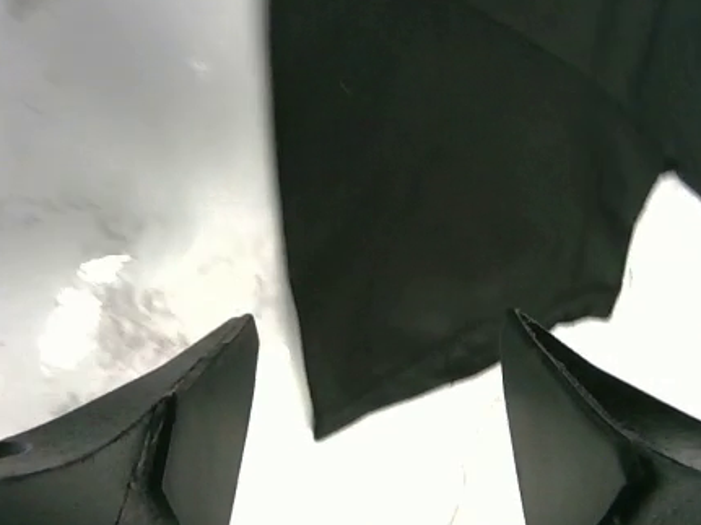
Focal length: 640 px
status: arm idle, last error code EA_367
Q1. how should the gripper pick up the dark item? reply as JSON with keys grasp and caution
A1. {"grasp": "pinch a free edge or corner of the fabric and lift slowly", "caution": "it's limp and will drape, so don't press the fingertips hard into the surface"}

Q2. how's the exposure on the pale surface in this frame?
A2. overexposed, blown out in places

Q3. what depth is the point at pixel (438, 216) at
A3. 20.7 cm

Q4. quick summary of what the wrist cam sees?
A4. A dark piece of fabric lies on a bright, shiny pale surface, with two dark gripper fingers at the bottom corners of the view.

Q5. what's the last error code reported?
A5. EA_367

